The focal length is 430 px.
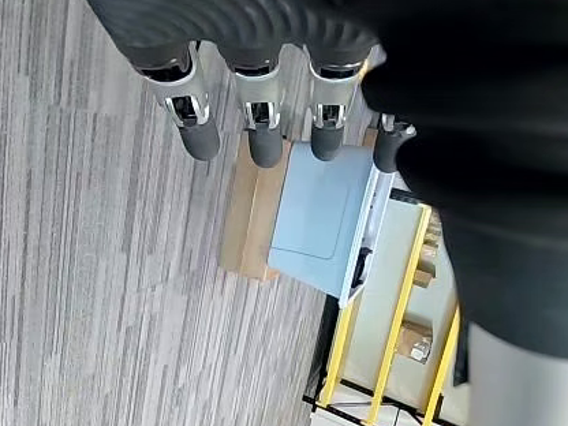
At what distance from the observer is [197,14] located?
87 millimetres

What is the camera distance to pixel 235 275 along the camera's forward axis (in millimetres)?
1336

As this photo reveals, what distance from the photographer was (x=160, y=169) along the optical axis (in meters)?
0.864

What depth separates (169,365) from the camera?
111.5 cm

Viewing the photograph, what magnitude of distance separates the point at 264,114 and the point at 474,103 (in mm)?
121

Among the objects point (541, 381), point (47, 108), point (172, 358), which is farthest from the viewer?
point (172, 358)

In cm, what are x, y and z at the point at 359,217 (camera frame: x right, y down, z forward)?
(19.0, 1.3, 107.0)

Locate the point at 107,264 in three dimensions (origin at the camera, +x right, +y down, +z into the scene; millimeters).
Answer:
(-330, 97, 798)

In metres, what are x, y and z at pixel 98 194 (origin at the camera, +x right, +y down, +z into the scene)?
(-0.313, -0.030, 0.734)

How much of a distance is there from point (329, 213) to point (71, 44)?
27.10 inches

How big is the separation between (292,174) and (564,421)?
1098mm

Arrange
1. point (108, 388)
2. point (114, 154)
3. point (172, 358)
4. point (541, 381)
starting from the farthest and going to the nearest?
point (172, 358), point (108, 388), point (114, 154), point (541, 381)

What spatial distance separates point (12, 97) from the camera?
0.562 meters

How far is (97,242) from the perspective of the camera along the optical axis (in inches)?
30.01

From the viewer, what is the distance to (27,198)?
0.618 m

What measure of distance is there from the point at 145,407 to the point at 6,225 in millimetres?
667

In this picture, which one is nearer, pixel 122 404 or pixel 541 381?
pixel 541 381

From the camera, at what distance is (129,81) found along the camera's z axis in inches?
28.48

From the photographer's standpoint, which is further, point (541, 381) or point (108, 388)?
point (108, 388)

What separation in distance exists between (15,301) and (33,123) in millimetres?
269

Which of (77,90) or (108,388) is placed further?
(108,388)

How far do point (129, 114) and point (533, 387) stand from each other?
30.41 inches

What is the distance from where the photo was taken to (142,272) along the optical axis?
2.953 ft
